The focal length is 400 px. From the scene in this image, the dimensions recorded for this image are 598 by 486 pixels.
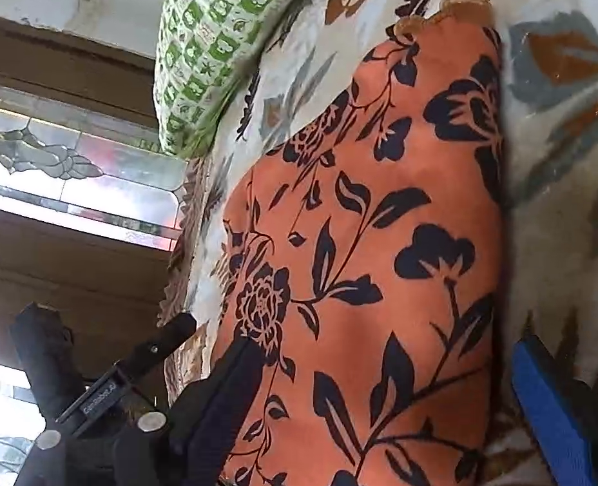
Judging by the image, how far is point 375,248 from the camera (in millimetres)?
161

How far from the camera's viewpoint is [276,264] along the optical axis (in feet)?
0.803

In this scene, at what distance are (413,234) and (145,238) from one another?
1096mm

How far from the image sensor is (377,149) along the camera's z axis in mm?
180

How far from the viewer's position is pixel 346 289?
0.560ft

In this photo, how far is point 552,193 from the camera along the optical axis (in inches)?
5.40

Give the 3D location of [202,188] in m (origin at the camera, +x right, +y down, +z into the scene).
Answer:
(-0.189, -0.102, 0.749)

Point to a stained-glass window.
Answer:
(21, 145)

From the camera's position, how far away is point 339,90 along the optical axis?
336 mm

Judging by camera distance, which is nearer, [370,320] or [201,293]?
[370,320]

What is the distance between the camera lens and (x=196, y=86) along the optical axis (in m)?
0.613

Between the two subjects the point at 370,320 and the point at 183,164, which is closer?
the point at 370,320

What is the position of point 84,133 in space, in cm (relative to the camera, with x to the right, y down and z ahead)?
(-67.4, -31.8, 105.4)

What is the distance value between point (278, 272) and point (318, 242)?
45 mm

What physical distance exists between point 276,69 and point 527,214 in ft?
1.460

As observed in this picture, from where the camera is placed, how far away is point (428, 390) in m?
0.128

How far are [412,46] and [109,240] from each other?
3.504ft

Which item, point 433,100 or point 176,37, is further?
point 176,37
